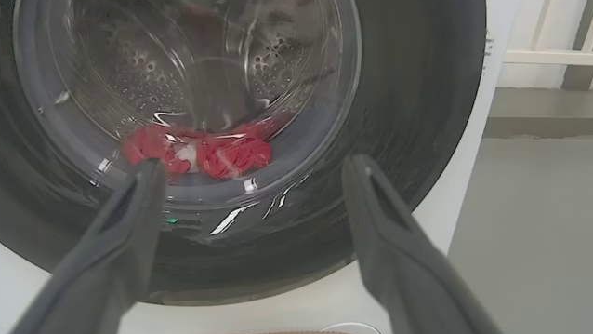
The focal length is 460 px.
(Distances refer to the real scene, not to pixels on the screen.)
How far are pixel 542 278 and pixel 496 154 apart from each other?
0.525m

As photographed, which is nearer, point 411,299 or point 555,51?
point 411,299

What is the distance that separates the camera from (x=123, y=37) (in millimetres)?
430

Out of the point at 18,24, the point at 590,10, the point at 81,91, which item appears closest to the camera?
the point at 18,24

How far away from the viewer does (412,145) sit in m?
0.417

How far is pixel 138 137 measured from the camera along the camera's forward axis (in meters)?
0.493

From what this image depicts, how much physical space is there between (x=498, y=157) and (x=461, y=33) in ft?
3.595

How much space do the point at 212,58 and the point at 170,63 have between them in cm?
4.5

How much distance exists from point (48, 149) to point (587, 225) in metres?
1.135

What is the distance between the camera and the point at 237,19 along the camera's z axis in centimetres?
43.1

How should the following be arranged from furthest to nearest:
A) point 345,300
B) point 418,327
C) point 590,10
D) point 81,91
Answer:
point 590,10
point 345,300
point 81,91
point 418,327

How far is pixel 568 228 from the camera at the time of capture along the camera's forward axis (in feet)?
3.526

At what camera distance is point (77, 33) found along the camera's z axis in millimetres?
415

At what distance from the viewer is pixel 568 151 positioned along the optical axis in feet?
4.690

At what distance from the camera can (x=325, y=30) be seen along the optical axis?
16.53 inches

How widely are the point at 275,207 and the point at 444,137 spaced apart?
175 millimetres

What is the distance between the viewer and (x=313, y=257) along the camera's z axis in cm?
46.1

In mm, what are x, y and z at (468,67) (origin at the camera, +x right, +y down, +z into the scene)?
(143, -82, 381)

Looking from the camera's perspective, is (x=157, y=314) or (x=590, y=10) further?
(x=590, y=10)

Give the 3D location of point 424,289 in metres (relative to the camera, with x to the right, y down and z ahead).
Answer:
(0.019, 0.018, 0.071)

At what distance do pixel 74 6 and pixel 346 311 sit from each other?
1.521 feet

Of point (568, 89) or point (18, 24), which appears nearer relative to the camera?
point (18, 24)

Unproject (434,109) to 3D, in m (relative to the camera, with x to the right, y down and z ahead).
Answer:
(0.119, -0.050, 0.400)
